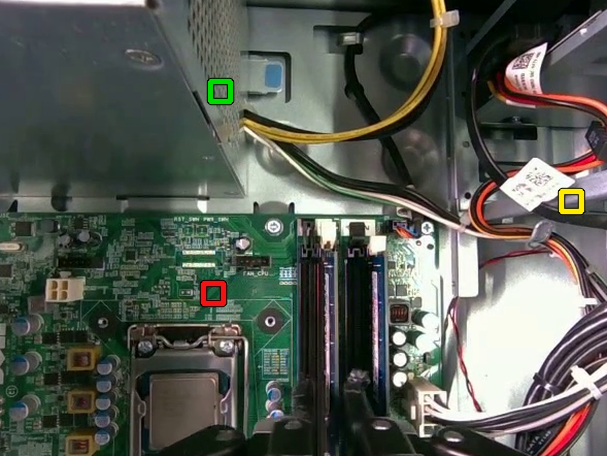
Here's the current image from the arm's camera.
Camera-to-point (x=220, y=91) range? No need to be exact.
11 cm
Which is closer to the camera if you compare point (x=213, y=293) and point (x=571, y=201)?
point (x=571, y=201)
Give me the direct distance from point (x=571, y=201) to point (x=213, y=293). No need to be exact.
14 cm
